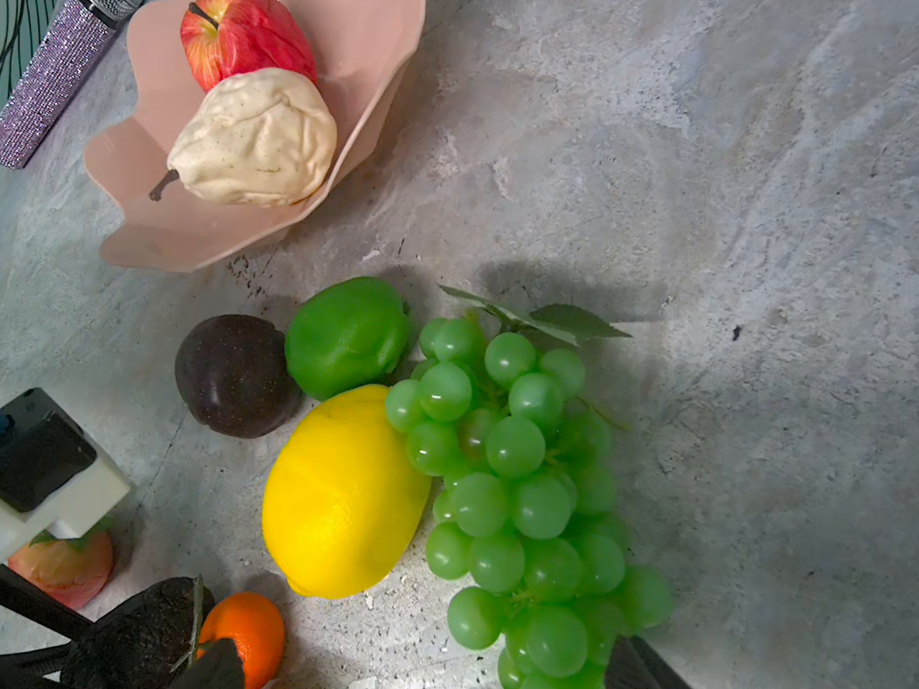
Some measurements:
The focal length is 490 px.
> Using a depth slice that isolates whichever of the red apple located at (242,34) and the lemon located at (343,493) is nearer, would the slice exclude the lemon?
no
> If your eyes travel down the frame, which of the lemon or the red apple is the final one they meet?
the lemon
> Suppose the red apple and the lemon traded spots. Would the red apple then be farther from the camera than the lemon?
no
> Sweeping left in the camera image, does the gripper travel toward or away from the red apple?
toward
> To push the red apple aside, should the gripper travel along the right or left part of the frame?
left
